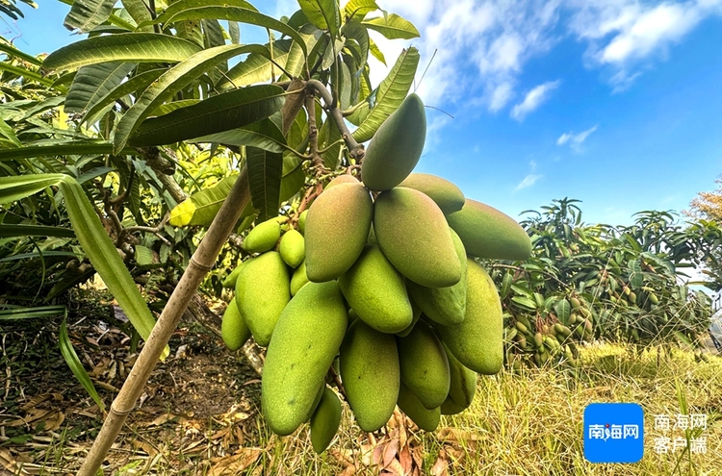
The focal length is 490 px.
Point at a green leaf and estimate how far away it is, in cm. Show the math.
Location: (121, 50)
Opposite edges: (46, 58), (196, 44)
Size in the image = sqrt((196 - 46)^2 + (58 - 44)^2) = 151 px
Actual size ≈ 16.1 cm
Distance from the camera = focal length * actual size / size in the image = 490 * 16.1 / 151 = 52.2 cm
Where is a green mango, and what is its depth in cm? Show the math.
Location: (301, 354)
Opposite edges: (272, 431), (332, 281)
Size in the image = sqrt((332 - 272)^2 + (431 - 281)^2) = 162 px
Actual size ≈ 13.2 cm
Distance from the camera = focal length * actual size / size in the image = 490 * 13.2 / 162 = 39.9 cm
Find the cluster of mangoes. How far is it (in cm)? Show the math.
Location: (376, 293)
Opposite edges: (284, 432), (449, 184)
Size in the image = sqrt((449 - 284)^2 + (432 - 184)^2) = 298 px
Actual size ≈ 25.1 cm
Distance from the camera = focal length * actual size / size in the image = 490 * 25.1 / 298 = 41.3 cm
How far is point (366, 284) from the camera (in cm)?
39.2
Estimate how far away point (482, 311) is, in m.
0.423
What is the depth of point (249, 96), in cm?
49.5
